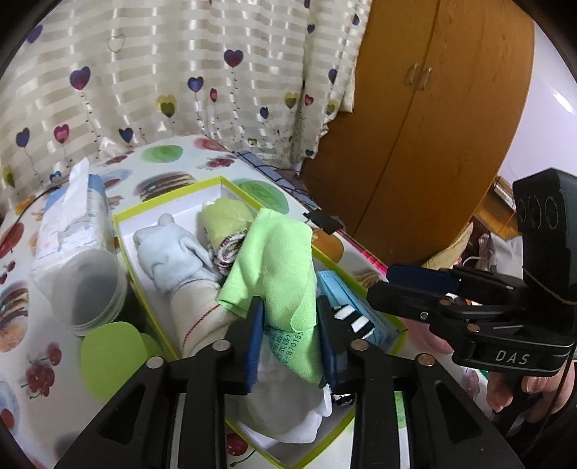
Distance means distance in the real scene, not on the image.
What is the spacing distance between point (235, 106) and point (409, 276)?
731mm

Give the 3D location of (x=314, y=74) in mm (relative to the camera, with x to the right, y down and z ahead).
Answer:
(102, -645, 651)

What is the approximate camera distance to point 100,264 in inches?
4.71

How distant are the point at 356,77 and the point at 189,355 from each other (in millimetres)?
1004

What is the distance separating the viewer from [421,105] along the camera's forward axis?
572 mm

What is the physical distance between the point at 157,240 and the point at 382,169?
0.866 m

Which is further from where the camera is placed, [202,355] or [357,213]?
[357,213]

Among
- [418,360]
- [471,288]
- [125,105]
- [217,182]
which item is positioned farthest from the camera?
[125,105]

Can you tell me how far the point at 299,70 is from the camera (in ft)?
2.125

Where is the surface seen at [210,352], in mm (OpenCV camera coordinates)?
(-29, 40, 73)

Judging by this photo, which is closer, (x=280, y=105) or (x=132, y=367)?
(x=132, y=367)

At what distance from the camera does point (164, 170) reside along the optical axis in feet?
1.062

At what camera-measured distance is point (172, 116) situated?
0.496 metres

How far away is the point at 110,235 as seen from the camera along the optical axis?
0.167 metres

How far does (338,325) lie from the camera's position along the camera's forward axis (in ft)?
0.304

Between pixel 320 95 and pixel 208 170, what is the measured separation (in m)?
0.635

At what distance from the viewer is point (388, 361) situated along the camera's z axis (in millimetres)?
66

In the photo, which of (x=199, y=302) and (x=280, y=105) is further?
(x=280, y=105)

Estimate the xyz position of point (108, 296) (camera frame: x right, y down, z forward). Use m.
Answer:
(-0.117, 0.034, 0.108)

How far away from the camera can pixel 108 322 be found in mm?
98

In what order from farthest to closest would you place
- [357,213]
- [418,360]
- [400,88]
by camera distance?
[357,213] → [400,88] → [418,360]

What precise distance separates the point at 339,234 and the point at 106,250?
26.5 centimetres

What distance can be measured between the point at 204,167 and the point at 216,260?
0.245 meters
